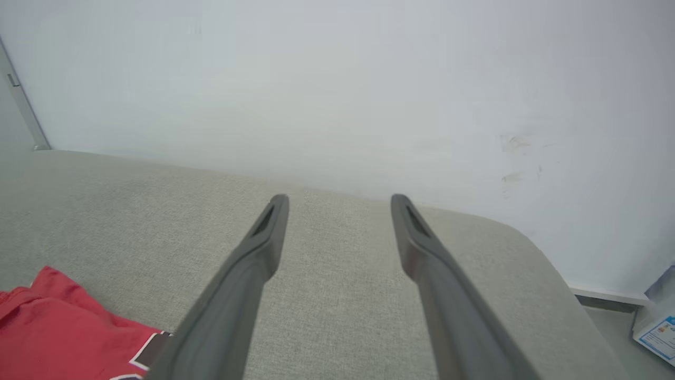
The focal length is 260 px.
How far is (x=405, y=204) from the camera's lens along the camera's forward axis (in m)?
0.099

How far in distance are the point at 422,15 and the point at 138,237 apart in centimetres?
60.4

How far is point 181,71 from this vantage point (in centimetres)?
61.9

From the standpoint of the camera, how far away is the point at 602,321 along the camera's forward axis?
68.6 cm

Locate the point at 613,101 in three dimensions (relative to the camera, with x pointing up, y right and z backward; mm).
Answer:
(174, 564, -493)

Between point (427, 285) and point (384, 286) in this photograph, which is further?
point (384, 286)

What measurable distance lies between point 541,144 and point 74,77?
47.74 inches

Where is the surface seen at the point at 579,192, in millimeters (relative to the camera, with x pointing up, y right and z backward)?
(-13, 578, -588)

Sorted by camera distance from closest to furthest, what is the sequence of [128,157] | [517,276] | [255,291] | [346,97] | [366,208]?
[255,291], [517,276], [366,208], [346,97], [128,157]

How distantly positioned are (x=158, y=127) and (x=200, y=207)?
17.76 inches

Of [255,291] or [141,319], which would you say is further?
[141,319]

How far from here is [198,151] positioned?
71.4 centimetres

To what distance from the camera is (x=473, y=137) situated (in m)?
0.576

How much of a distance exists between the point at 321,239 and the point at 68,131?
3.138ft

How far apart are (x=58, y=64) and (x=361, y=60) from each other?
83.9 centimetres

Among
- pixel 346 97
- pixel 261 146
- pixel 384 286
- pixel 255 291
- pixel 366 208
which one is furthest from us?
pixel 261 146

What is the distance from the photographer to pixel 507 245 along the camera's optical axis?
1.374 feet

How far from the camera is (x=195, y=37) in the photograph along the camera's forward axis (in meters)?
0.575

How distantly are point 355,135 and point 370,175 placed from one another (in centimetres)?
11.2

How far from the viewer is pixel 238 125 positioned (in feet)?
2.156

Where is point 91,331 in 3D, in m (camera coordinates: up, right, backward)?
(-0.124, -0.209, -0.209)

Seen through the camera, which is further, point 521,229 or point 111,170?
point 521,229

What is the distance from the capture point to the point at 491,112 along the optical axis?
1.793 feet
